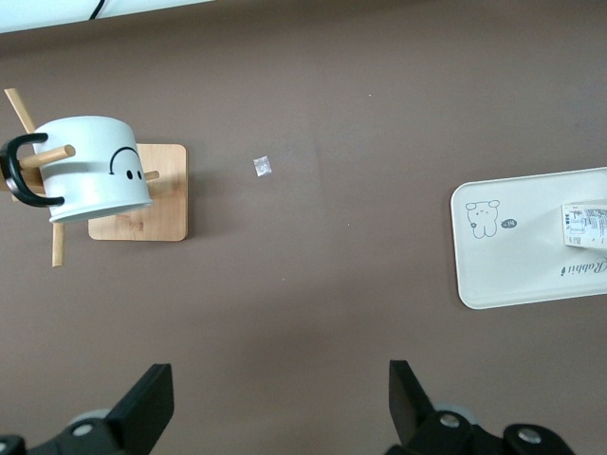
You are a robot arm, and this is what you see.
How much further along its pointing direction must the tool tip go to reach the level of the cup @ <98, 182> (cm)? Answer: 17.8cm
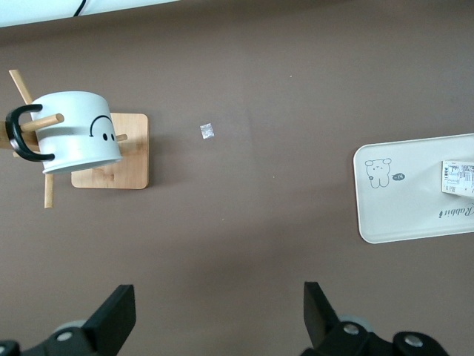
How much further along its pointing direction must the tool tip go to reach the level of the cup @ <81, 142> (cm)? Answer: 18.1cm
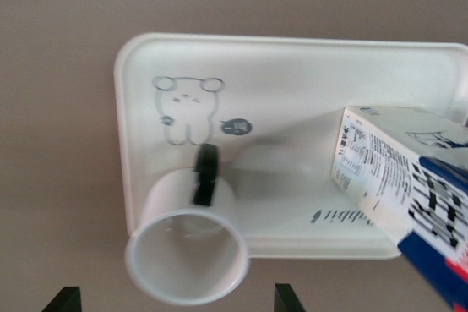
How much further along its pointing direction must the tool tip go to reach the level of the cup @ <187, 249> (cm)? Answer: 17.0cm
